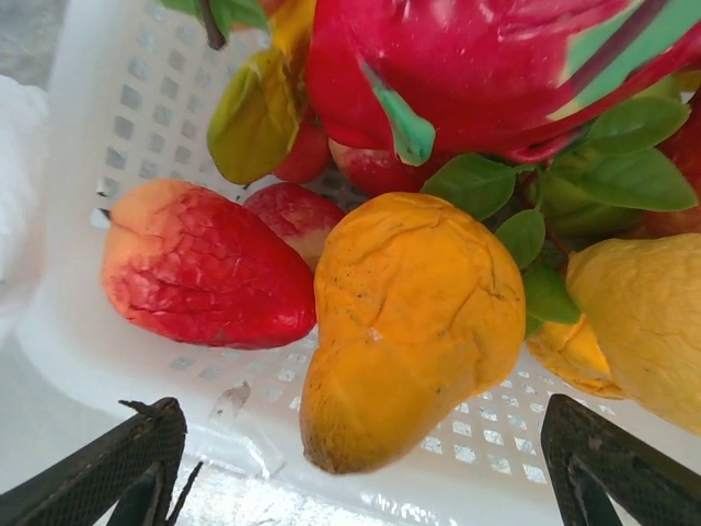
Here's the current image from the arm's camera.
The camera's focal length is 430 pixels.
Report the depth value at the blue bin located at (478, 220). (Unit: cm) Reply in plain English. I can't see the blue bin here.
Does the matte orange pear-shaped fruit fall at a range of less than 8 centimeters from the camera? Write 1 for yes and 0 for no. 0
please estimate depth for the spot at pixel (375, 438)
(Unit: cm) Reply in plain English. About 9 centimeters from the camera.
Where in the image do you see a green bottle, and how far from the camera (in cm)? I don't see a green bottle.
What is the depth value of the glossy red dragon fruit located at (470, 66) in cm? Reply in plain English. 10 centimeters, roughly.
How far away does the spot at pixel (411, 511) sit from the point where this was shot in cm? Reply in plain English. It's 11 centimeters away.
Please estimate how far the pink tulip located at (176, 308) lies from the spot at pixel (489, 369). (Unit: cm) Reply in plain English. I can't tell, because I don't see any pink tulip.
